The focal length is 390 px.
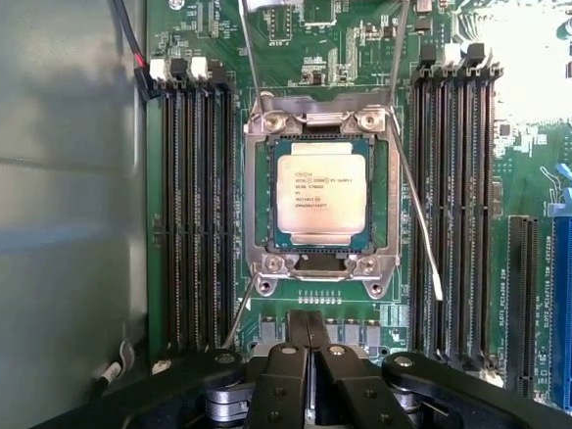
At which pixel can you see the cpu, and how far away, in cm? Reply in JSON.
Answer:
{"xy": [320, 201], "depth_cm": 18.7}

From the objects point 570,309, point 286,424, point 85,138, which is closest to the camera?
point 286,424

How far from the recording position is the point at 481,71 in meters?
0.177

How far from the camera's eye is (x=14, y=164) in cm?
11.5

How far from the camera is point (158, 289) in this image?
202 mm

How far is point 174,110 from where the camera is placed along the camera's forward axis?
0.643 feet

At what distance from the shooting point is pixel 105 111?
0.166m

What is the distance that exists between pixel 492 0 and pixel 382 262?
0.136 meters

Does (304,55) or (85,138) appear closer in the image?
(85,138)

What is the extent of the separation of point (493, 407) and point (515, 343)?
0.126 m

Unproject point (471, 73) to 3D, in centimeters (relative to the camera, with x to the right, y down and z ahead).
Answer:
(8.4, -6.3, 17.5)

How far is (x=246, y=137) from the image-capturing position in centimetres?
19.5

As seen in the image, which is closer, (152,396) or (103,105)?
(152,396)

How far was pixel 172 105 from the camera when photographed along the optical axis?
0.195m

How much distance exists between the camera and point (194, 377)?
0.313 feet

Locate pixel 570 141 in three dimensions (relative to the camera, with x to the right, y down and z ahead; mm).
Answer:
(135, -35, 185)

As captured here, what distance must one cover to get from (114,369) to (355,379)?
13.3 centimetres

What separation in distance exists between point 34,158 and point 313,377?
0.373 feet
